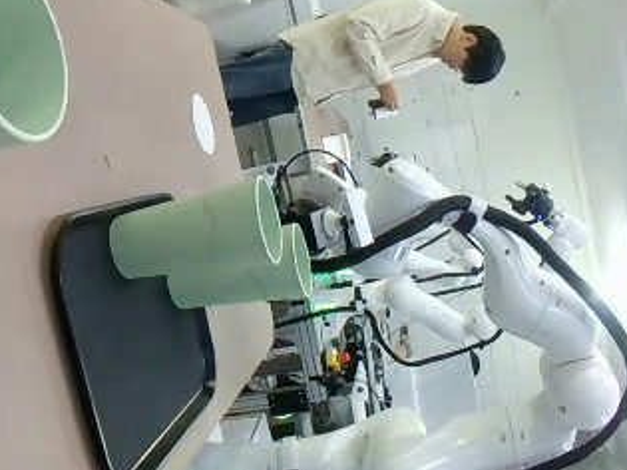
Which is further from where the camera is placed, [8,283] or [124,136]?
[124,136]

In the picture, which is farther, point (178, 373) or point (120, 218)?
point (178, 373)

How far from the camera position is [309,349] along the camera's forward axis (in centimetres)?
259.3

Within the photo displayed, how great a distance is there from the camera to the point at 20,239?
0.540 m

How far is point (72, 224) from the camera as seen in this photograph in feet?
1.962

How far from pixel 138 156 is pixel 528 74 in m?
4.770

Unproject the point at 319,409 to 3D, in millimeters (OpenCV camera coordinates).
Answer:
(29, 658, 2690)

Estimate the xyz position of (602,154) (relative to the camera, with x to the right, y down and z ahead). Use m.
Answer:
(1.983, -0.552, 4.678)

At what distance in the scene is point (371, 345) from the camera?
127.92 inches

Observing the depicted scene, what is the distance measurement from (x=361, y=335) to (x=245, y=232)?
8.468 ft

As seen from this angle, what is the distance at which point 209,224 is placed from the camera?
2.171 ft

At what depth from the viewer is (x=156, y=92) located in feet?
3.000

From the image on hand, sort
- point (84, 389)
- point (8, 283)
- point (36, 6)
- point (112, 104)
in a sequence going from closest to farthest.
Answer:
point (36, 6), point (8, 283), point (84, 389), point (112, 104)

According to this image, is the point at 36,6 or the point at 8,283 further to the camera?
the point at 8,283

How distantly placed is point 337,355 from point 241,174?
62.64 inches

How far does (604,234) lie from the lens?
16.049 ft

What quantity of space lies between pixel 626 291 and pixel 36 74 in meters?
4.841

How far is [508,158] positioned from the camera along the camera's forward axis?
525.3cm

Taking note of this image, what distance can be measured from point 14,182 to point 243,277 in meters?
0.312

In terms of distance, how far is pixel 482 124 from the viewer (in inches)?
206.03

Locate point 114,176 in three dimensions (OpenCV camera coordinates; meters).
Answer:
(-0.207, -0.062, 0.736)

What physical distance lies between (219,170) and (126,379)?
1.753ft

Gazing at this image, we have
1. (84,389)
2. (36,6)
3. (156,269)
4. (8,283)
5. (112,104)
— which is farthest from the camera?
(112,104)
